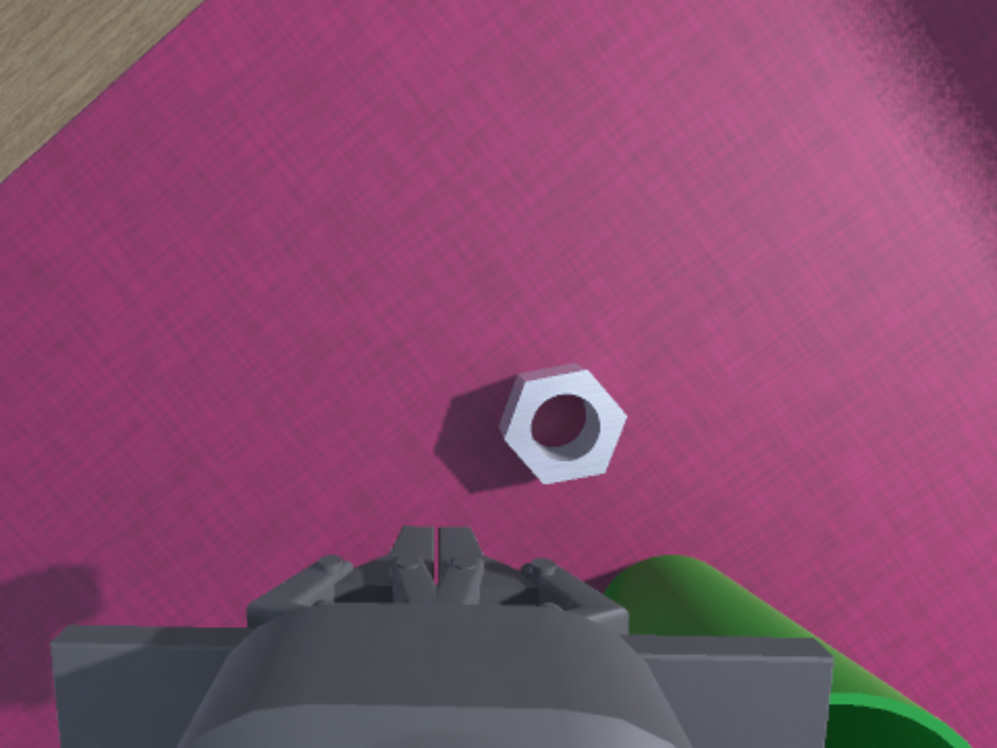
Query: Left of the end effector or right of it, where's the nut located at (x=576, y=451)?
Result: Right.
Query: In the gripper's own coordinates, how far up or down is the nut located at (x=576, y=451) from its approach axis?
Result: Up by 0.1in.
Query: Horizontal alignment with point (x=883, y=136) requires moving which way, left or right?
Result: Right.
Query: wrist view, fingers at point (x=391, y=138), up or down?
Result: Up.
